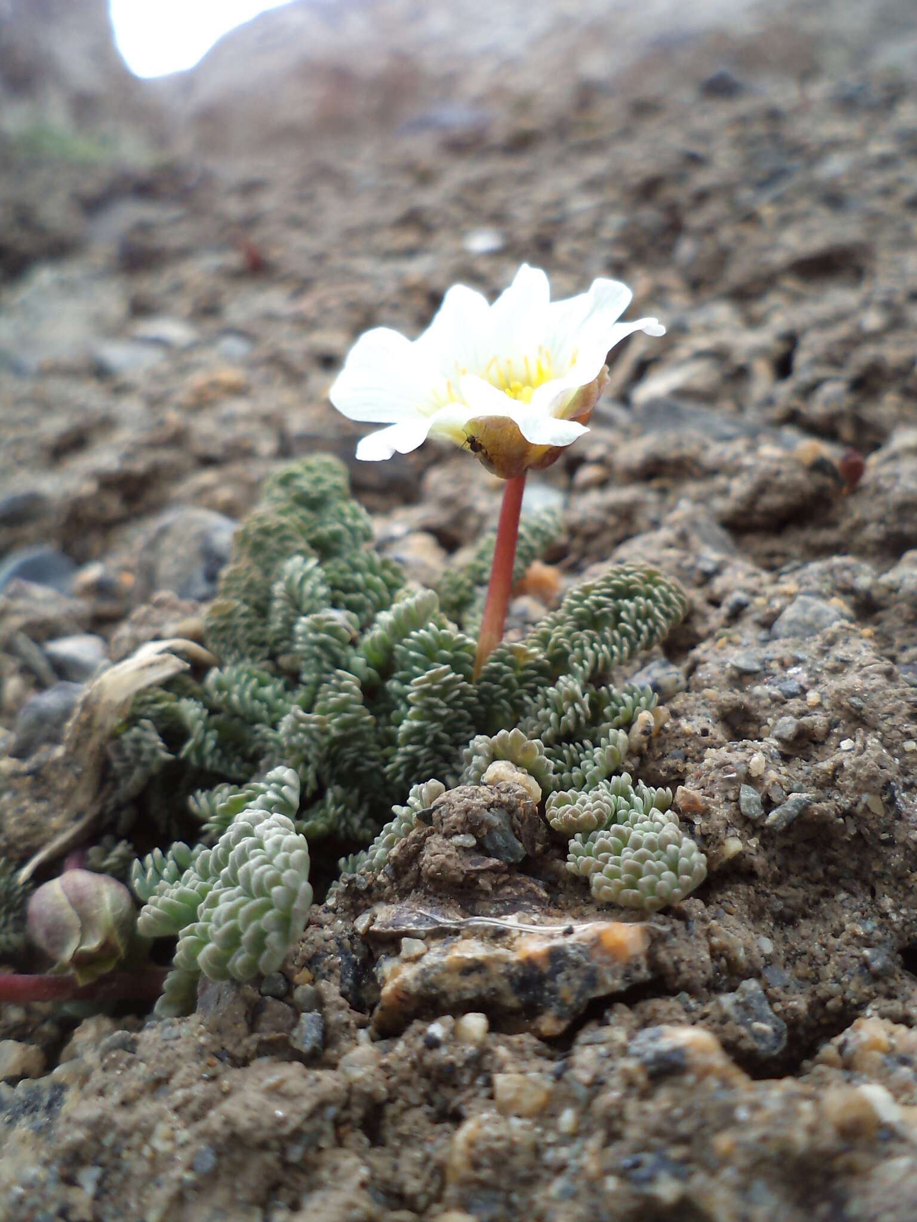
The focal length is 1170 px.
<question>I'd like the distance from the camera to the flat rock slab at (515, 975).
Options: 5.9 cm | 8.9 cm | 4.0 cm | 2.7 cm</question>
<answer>8.9 cm</answer>
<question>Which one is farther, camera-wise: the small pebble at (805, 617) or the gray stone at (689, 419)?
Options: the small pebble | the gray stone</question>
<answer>the gray stone</answer>
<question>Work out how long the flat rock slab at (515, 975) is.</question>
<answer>2.0 cm</answer>
